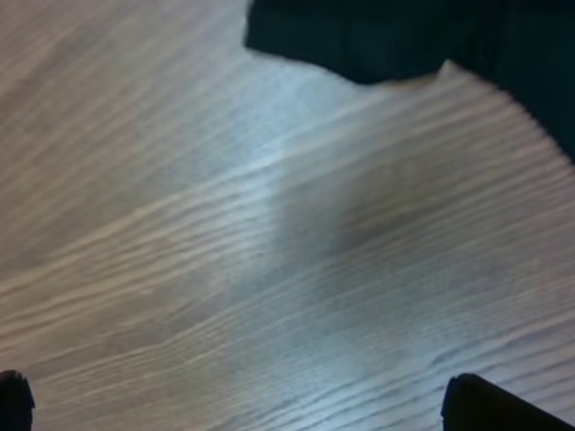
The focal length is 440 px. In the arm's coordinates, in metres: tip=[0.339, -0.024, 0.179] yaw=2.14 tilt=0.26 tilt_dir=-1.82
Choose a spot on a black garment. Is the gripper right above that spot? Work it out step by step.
Black garment: pixel (574, 48)
Going straight down, the gripper lands at: (292, 218)
Gap right in the image ≈ 0.142 m
Gap up in the image ≈ 0.097 m
Image right, in the arm's axes = (cos(yaw), sin(yaw)) = (cos(2.14), sin(2.14)) = (-0.539, 0.842)
Image up, in the arm's axes = (-sin(yaw), cos(yaw)) = (-0.842, -0.539)
Move = gap right · image right + gap up · image up = 0.142 · (-0.539, 0.842) + 0.097 · (-0.842, -0.539) = (-0.158, 0.067) m
New position = tip + move = (0.339, -0.024) + (-0.158, 0.067) = (0.181, 0.043) m
Length of the move = √((-0.158)² + 0.067²) = 0.172 m
Lined up (within 0.02 m)? 0.172 ≥ 0.02, so no
